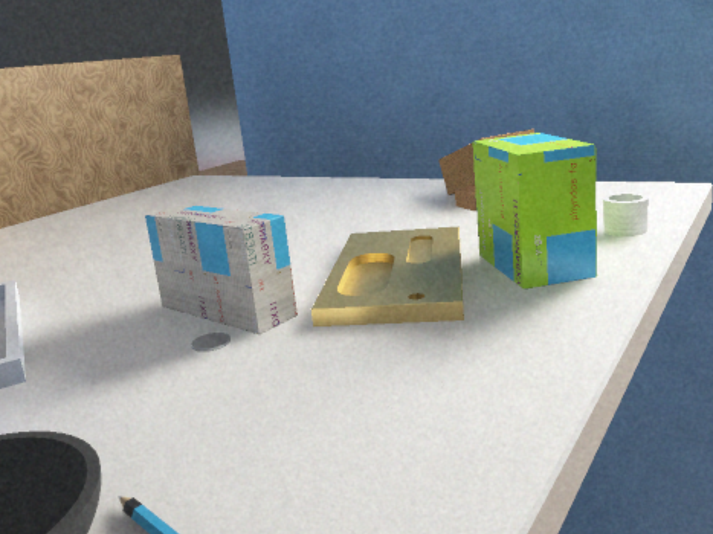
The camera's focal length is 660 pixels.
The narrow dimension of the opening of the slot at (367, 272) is 36 millimeters.
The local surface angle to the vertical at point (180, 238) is 0 degrees.
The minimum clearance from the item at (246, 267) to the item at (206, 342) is 11 millimeters.
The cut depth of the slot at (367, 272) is 8 millimeters.
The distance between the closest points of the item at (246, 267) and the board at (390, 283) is 15 millimeters.
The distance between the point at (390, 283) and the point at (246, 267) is 105 millimeters.
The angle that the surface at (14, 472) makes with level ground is 63 degrees.
